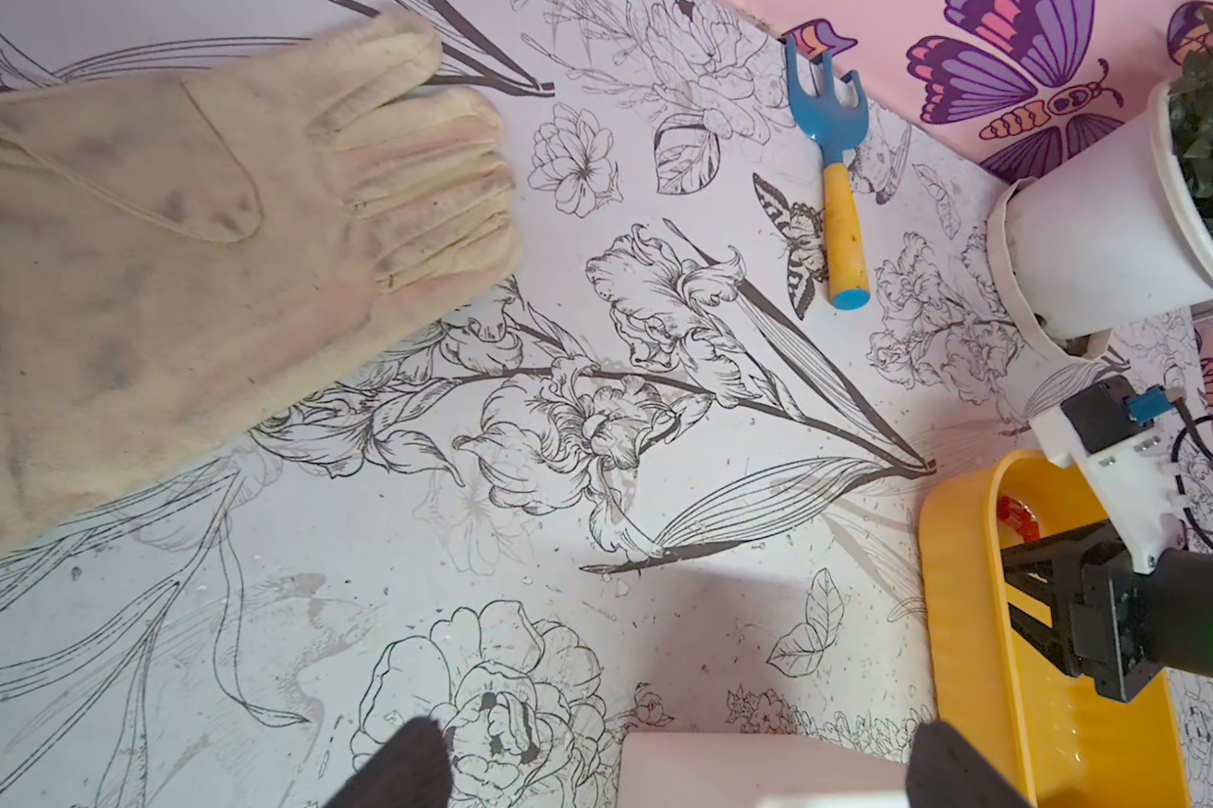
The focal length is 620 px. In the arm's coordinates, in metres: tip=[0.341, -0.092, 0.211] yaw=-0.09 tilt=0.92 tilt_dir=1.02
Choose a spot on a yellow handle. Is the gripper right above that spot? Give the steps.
Yellow handle: at (851, 288)
Spot straight below the gripper: (441, 674)
Offset right in the picture ≈ 0.226 m
Offset up in the picture ≈ 0.214 m
Picture right, in the arm's axes = (cos(yaw), sin(yaw)) = (cos(-0.09), sin(-0.09)) = (0.996, -0.090)
Picture up, in the arm's axes = (-sin(yaw), cos(yaw)) = (0.090, 0.996)
Move = offset right · picture right + offset up · picture up = 0.226 · (0.996, -0.090) + 0.214 · (0.090, 0.996) = (0.244, 0.193) m
New position = tip + move = (0.341, -0.092) + (0.244, 0.193) = (0.585, 0.101) m
Length of the move = √(0.244² + 0.193²) = 0.311 m
Lined up (within 0.02 m)? 0.311 ≥ 0.02, so no
